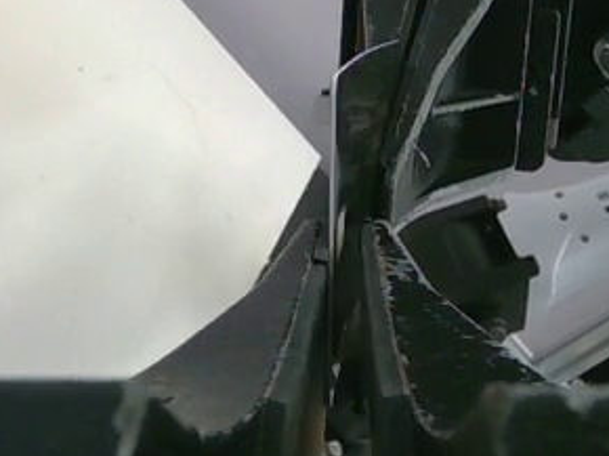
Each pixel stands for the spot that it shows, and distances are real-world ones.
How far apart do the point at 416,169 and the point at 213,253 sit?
35.4 cm

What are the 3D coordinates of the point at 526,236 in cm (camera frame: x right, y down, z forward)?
(13.4, 0.5, 49.5)

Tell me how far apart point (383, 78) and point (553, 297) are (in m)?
0.33

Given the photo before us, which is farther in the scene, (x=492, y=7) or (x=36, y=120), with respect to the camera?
(x=36, y=120)

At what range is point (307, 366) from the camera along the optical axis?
86 millimetres

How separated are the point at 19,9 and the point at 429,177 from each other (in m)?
0.41

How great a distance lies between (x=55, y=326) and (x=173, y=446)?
0.39m

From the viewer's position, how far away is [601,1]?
1.062 ft

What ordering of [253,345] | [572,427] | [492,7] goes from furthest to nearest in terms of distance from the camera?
[492,7], [253,345], [572,427]

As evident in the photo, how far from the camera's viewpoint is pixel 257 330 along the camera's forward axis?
95 mm

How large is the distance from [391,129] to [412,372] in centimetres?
12.1

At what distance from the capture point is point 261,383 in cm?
7.9

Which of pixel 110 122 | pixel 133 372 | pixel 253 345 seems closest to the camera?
pixel 253 345

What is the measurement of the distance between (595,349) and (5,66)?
0.63 meters

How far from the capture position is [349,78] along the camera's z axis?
20.4 cm

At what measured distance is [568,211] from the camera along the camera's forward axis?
0.50m

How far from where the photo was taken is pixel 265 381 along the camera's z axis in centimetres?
7.9

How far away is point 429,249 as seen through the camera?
0.50 meters

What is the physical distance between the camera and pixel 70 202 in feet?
1.53

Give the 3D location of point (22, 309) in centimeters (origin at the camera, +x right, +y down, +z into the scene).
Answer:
(-13.1, 3.7, 39.6)

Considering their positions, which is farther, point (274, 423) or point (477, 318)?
point (477, 318)

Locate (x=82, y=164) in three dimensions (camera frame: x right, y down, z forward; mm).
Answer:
(-131, -38, 495)

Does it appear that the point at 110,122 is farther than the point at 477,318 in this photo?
Yes
